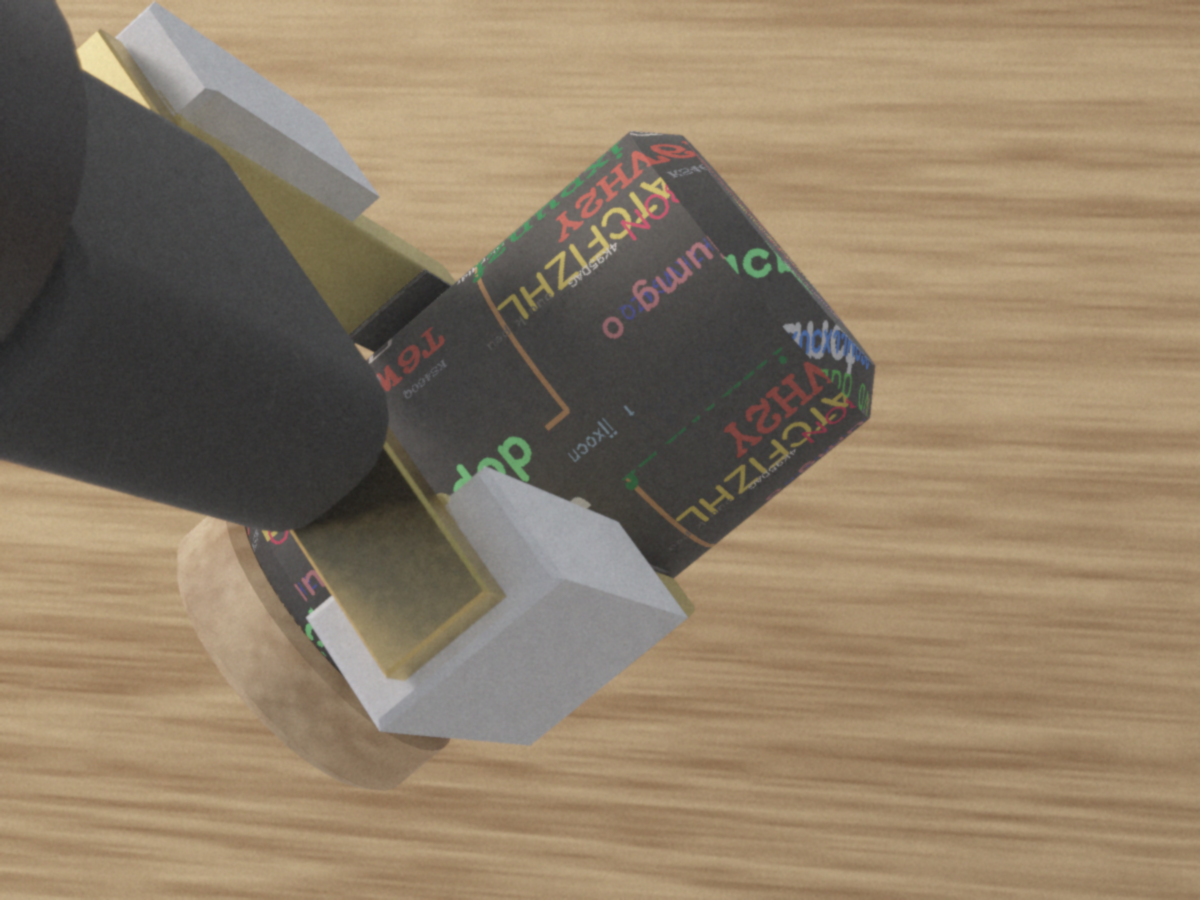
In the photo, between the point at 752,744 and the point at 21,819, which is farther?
the point at 21,819

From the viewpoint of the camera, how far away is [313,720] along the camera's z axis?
1.039 feet

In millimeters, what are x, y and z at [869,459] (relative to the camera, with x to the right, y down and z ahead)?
(92, 3, 676)

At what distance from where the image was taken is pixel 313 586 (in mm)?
311

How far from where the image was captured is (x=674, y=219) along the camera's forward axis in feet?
0.985

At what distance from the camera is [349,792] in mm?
737

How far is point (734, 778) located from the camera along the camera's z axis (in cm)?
70.9

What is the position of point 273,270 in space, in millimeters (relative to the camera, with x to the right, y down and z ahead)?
(-38, -21, 229)

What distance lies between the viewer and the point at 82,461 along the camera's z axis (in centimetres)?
19.3

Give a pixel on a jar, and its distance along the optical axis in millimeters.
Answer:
(571, 395), 302 millimeters

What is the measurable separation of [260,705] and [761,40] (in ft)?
1.295

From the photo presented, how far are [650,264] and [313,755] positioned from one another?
0.096 m

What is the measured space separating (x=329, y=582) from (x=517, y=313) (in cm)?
8.4

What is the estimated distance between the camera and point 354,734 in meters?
0.319

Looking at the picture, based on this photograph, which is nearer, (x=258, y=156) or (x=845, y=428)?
(x=258, y=156)

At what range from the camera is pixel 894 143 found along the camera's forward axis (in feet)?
2.142

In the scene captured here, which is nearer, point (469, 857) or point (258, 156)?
point (258, 156)

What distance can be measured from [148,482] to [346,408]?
28mm
